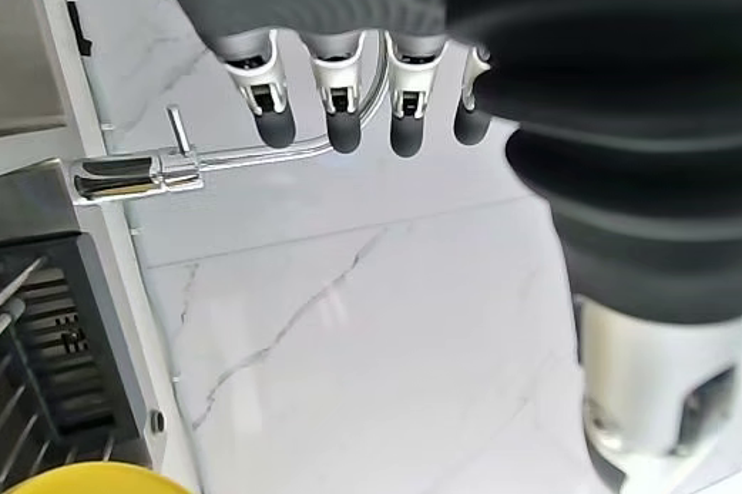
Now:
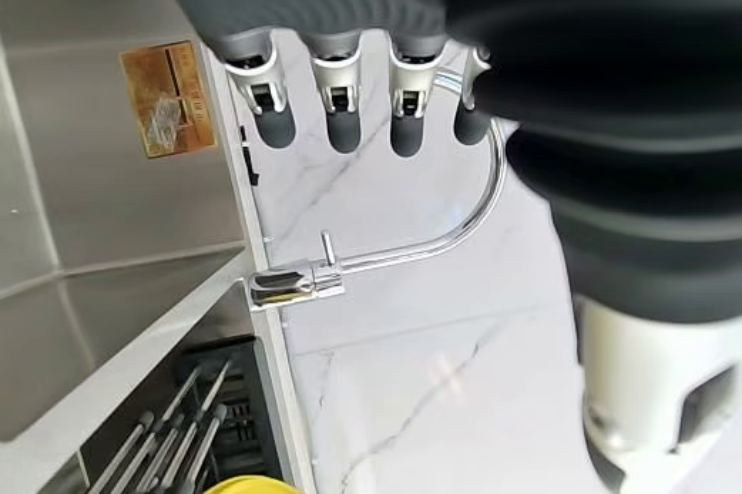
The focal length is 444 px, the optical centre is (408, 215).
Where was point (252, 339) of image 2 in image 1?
[77, 234]
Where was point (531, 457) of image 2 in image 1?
[406, 362]
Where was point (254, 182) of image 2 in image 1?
[85, 52]
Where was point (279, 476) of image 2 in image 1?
[123, 391]
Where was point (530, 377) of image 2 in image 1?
[410, 288]
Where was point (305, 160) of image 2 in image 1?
[157, 30]
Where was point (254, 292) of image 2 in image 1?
[79, 180]
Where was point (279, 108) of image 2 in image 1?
on the gripper
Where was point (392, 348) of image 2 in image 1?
[266, 258]
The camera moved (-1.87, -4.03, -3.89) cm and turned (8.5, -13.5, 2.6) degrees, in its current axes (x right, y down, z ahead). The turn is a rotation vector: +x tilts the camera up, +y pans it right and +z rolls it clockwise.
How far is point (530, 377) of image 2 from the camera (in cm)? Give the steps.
Same point in image 1: (410, 288)
Lens distortion: small
Corrected for the turn = (410, 288) rotated by (-8.5, 13.5, -2.6) degrees = (524, 359)
Disparity in y = 359 - 377 = -18 px
Pixels from centre = 359 - 215 = 144 px
Depth = (focal length * move down - pixels from centre * move ahead) / disparity = (444 * (-4.03) - 144 * (-3.89)) / (-18) = (-1789.32 - (-560.16)) / (-18) = -1229.16 / (-18) = 68.3 cm
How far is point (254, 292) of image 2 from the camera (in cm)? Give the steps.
Same point in image 1: (79, 180)
Lens distortion: small
Corrected for the turn = (79, 180) rotated by (-8.5, 13.5, -2.6) degrees = (219, 257)
Disparity in x = 219 - 254 = -35 px
Pixels from centre = 219 - 408 = -189 px
Depth = (focal length * move right - pixels from centre * move ahead) / disparity = (444 * (-1.87) - (-189) * (-3.89)) / (-35) = (-830.28 - 735.21) / (-35) = -1565.49 / (-35) = 44.7 cm
